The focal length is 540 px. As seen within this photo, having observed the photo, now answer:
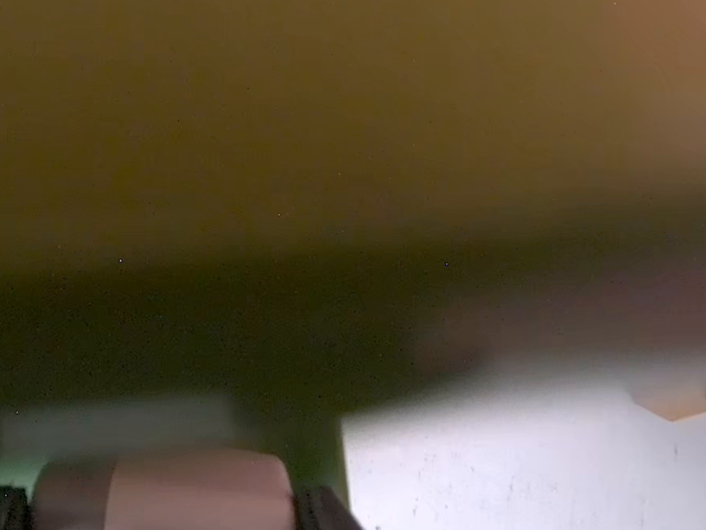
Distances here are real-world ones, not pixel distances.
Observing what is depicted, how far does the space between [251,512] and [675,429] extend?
26.4 centimetres

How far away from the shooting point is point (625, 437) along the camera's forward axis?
290mm

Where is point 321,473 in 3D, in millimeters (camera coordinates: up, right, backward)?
(-66, -14, -198)

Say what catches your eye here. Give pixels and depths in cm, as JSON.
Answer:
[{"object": "table", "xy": [588, 522], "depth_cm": 27.7}]

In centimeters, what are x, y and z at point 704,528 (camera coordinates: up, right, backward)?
(-10.0, 13.7, -29.7)

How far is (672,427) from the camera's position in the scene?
29.9cm

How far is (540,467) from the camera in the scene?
27.3 centimetres

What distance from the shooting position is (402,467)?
0.817 feet

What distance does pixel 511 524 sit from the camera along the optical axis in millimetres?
264

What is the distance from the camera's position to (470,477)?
26.0cm

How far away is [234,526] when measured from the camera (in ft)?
0.264

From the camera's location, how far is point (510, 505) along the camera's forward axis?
26.5 cm
